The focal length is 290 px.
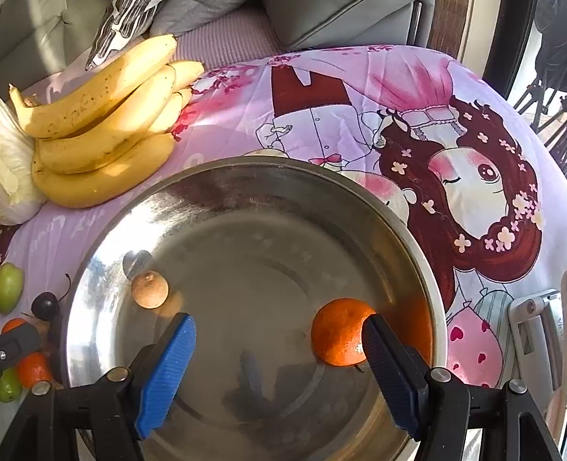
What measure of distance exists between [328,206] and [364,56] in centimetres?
26.5

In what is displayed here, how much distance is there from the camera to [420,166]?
21.2 centimetres

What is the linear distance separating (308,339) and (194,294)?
0.270 ft

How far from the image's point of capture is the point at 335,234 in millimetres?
188

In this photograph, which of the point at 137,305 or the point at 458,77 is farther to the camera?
the point at 458,77

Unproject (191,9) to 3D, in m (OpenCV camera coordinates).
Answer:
(-0.160, -0.397, 0.383)

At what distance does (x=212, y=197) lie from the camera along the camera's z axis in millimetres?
207

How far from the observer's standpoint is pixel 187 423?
0.464 feet

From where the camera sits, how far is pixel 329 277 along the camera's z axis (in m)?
0.18

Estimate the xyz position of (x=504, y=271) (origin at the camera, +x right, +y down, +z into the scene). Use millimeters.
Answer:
(160, 28, 160)

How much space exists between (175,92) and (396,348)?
31.0 centimetres

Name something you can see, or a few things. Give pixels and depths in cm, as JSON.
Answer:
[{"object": "bowl", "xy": [425, 275], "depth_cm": 14.2}]

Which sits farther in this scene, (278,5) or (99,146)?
(278,5)

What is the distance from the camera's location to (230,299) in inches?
7.19

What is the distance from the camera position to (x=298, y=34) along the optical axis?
0.35m

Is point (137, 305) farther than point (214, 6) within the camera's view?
No

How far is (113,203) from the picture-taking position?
0.24 meters

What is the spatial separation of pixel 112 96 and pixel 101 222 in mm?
118
